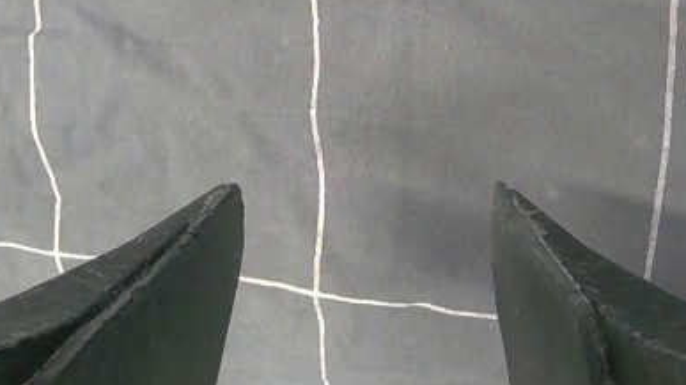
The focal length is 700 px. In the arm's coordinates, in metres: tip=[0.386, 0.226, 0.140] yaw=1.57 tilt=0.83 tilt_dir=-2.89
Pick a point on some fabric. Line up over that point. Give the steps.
Fabric: at (367, 203)
Going straight down, the gripper lands at: (411, 174)
Error right in the picture: about -0.012 m
Error up in the picture: about -0.009 m
Picture right, in the arm's axes = (cos(yaw), sin(yaw)) = (cos(1.57), sin(1.57)) = (0.001, 1.000)
Picture up, in the arm's axes = (-sin(yaw), cos(yaw)) = (-1.000, 0.001)
Move = error right * picture right + error up * picture up = -0.012 * (0.001, 1.000) + (-0.009) * (-1.000, 0.001) = (0.009, -0.012) m
New position = tip + move = (0.386, 0.226) + (0.009, -0.012) = (0.395, 0.214) m
Length of the move = sqrt(0.009^2 + (-0.012)^2) = 0.015 m
Lined up to begin with (within 0.02 m)? 0.015 < 0.02, so yes
